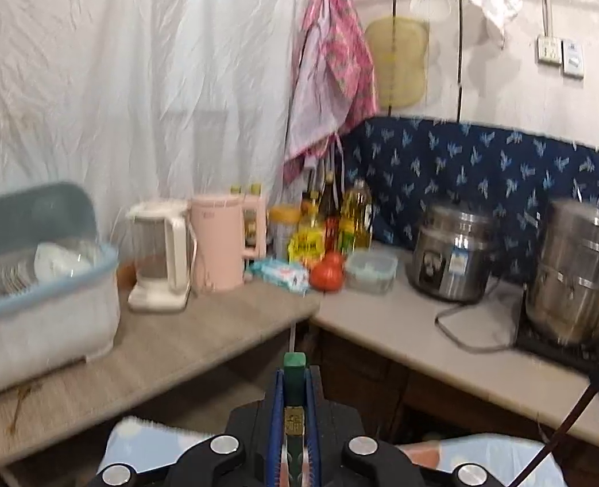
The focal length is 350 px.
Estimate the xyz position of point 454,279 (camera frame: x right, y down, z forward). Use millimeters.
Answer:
(428, 91, 906)

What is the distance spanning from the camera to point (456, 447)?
0.453m

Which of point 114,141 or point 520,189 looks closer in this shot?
point 114,141

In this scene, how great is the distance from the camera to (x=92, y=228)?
1.980 ft

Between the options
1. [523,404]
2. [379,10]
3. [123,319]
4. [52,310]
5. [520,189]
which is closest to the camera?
[52,310]

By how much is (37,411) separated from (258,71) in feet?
3.511

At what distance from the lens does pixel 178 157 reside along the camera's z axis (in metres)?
0.914

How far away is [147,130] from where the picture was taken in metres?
0.775

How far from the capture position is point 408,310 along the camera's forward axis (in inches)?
35.32

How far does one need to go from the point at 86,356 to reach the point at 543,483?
82.1cm

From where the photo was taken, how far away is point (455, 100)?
1152 mm

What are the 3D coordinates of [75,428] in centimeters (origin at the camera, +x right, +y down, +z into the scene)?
(-34.0, 26.7, 39.9)

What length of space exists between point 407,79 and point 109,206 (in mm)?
1139

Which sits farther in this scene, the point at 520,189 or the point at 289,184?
the point at 289,184

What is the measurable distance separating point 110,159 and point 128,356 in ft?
1.501

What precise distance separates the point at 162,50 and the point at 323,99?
0.626 meters

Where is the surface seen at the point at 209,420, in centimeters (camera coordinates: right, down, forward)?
(-24.9, 48.0, 86.0)

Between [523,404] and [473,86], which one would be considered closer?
[523,404]

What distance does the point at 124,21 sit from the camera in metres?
0.626

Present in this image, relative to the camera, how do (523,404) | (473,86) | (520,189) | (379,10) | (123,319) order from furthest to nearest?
(379,10) → (473,86) → (520,189) → (123,319) → (523,404)

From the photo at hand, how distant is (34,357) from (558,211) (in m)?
1.084

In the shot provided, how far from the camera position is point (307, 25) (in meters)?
1.124

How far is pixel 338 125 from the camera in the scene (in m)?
1.281
